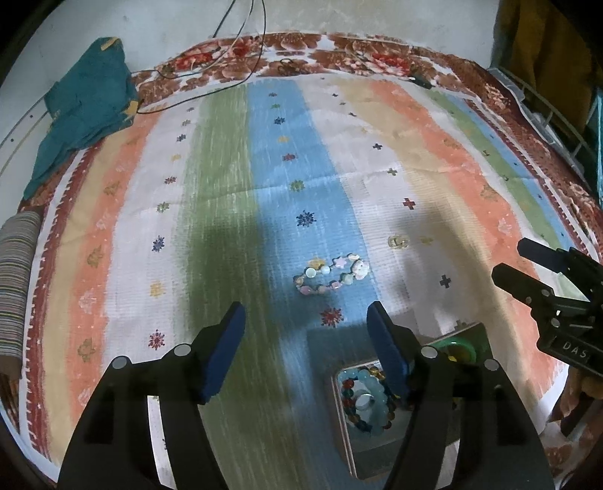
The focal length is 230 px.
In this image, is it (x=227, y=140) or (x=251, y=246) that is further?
(x=227, y=140)

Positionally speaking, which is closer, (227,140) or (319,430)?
(319,430)

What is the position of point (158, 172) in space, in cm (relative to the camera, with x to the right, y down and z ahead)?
(-24.4, -12.7, 31.2)

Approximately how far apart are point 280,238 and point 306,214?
0.148 feet

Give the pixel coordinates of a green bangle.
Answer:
[457, 348]

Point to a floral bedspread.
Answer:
[339, 49]

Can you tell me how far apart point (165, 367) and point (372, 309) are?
0.091 m

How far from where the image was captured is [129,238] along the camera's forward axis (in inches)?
9.82

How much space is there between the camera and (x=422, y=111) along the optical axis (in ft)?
1.444

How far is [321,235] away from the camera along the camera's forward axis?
0.265 meters

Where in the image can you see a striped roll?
[15, 278]

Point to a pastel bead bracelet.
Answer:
(331, 276)

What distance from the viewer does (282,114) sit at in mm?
390

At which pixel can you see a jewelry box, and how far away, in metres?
(341, 422), 0.166 metres

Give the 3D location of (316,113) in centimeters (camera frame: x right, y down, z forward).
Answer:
(2.1, -26.2, 39.4)

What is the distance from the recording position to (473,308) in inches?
8.60

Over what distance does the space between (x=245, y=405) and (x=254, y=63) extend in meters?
0.808

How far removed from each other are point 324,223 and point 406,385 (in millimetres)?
224

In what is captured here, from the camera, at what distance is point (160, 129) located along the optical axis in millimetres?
376

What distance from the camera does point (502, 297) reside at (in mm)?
225

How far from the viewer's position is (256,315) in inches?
8.49

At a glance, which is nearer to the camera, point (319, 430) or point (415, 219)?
point (319, 430)

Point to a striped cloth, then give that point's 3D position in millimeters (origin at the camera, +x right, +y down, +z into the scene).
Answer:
(433, 177), at (204, -113, 316)
